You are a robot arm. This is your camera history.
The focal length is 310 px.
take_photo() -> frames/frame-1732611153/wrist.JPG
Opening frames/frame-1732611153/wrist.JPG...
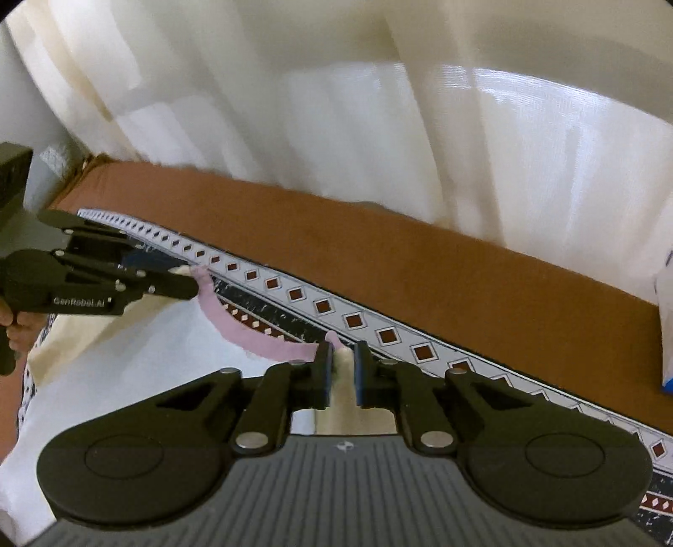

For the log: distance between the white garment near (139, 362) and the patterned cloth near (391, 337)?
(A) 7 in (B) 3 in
A

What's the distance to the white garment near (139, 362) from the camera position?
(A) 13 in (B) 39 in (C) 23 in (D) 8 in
D

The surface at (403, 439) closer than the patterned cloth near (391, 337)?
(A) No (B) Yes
B

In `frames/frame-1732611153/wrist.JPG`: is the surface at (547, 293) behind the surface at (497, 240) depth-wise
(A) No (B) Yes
A

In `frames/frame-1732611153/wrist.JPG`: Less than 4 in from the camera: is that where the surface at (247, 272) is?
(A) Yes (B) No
B

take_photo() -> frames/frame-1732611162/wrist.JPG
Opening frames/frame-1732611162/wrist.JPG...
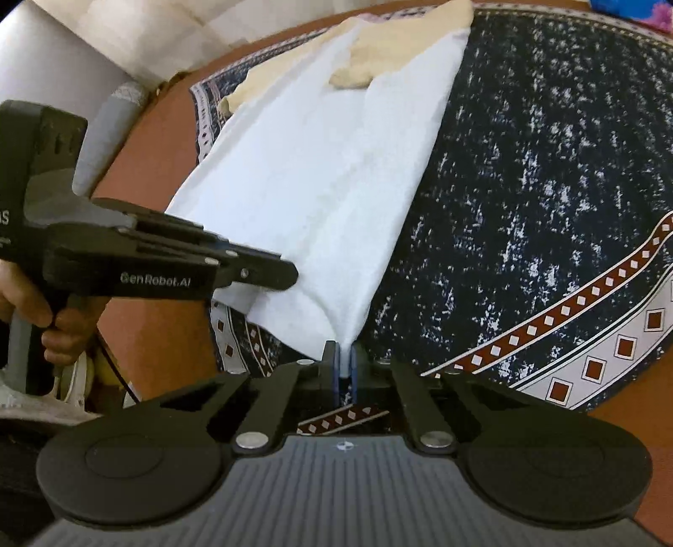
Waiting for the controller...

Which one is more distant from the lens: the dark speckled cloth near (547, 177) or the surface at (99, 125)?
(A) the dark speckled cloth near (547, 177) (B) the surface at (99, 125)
B

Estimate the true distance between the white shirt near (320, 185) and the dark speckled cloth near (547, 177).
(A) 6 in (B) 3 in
A

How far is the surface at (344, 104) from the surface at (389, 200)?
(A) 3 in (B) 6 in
B

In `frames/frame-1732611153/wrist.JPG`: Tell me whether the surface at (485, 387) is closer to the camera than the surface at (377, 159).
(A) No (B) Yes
B

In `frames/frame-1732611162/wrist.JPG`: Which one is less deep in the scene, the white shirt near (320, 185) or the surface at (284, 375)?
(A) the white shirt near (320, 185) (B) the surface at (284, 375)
B

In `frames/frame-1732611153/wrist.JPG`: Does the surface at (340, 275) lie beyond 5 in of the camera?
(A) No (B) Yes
B

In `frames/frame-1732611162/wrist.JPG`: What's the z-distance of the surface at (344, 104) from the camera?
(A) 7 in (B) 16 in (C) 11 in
C

